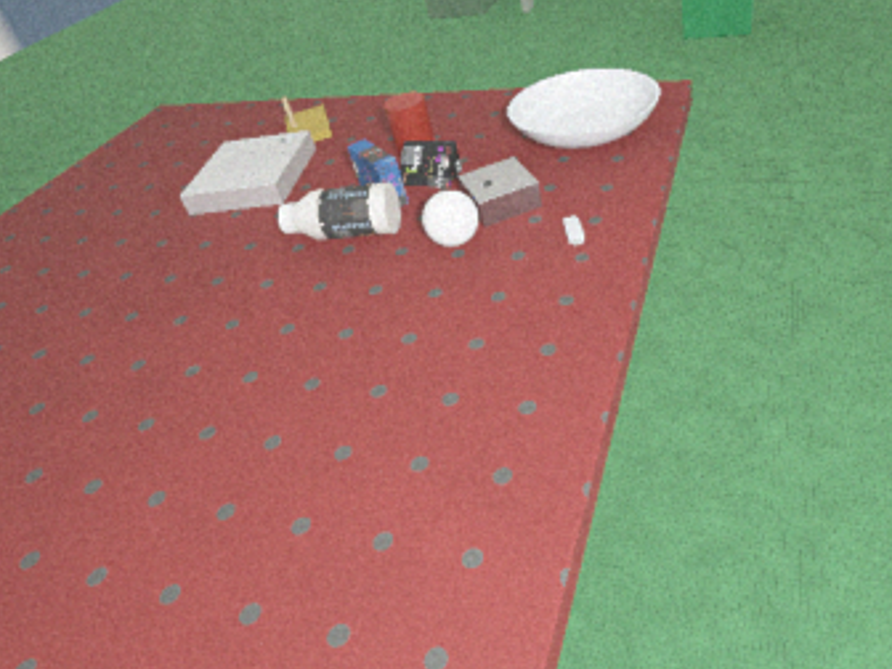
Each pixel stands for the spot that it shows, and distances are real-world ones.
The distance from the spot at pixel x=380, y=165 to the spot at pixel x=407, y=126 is 11.4 cm.
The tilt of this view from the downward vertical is 51 deg.
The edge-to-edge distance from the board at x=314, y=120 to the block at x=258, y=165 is 1.1 cm.
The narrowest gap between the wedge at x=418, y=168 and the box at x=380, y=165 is 1.1 cm.
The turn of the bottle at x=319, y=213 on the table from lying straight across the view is 9 deg.
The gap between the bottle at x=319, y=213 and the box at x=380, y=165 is 1.0 cm.
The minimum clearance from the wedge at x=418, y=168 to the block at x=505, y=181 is 3.7 cm.
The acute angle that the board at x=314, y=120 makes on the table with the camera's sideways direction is 76 deg.
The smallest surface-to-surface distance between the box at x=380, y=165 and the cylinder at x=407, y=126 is 5.4 cm.
